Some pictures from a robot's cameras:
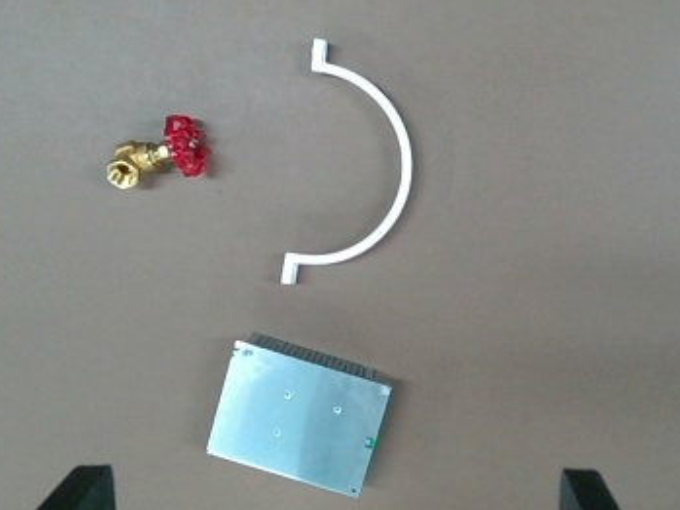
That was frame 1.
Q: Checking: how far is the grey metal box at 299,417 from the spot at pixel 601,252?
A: 28.1 centimeters
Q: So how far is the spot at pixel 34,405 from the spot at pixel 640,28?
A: 60.2 centimeters
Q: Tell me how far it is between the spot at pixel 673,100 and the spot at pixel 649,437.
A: 28.1 centimeters
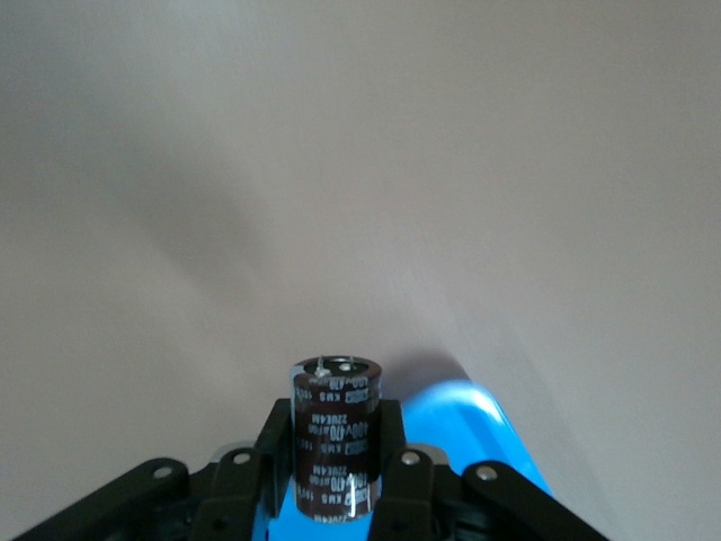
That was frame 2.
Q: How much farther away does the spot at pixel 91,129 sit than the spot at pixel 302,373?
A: 9.7 centimeters
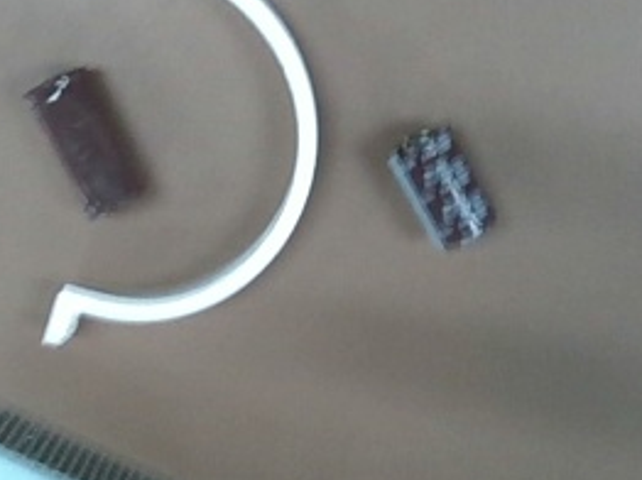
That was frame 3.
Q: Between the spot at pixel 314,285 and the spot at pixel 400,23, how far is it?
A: 12.3 centimeters
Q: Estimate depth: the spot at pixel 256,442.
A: 45.6 centimeters
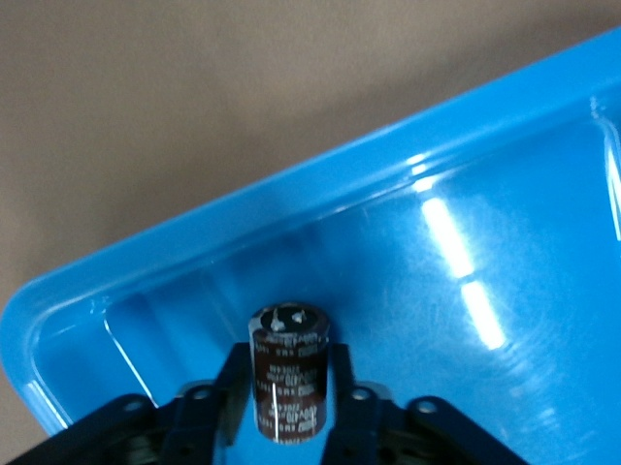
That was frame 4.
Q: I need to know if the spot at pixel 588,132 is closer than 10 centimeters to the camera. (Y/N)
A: N
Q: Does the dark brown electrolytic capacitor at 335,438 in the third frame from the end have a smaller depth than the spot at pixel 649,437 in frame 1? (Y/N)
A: Y
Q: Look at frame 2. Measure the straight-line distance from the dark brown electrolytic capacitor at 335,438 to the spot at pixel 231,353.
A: 16.3 centimeters
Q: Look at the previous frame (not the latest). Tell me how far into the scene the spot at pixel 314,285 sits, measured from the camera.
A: 43.8 centimeters
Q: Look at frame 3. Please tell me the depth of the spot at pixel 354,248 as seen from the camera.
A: 43.5 centimeters
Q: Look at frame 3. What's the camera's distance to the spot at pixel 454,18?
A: 41.2 centimeters
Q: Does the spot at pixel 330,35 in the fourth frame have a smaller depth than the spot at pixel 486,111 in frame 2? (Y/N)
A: Y
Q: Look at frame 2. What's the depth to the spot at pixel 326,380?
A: 12.9 centimeters
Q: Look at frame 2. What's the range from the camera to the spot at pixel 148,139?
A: 24.0 centimeters
